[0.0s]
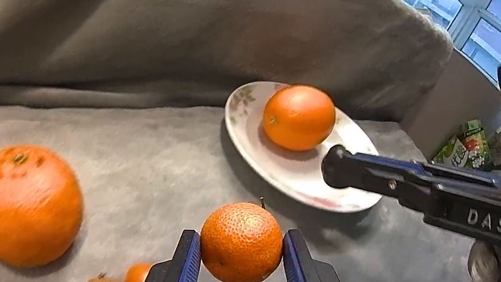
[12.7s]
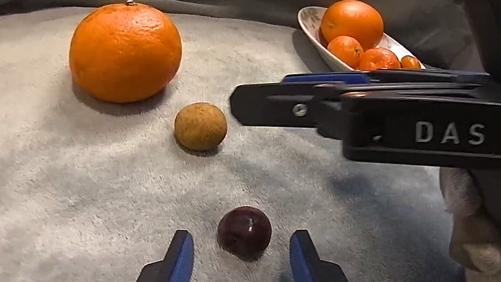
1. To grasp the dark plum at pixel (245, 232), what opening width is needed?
2.4cm
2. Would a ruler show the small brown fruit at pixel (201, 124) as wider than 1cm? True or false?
true
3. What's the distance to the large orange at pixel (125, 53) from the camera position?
14.2cm
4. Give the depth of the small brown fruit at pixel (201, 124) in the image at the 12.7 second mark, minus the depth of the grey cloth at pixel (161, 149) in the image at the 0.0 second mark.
-9.2cm
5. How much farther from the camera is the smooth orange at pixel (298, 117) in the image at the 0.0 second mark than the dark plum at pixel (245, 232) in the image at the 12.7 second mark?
14.0cm
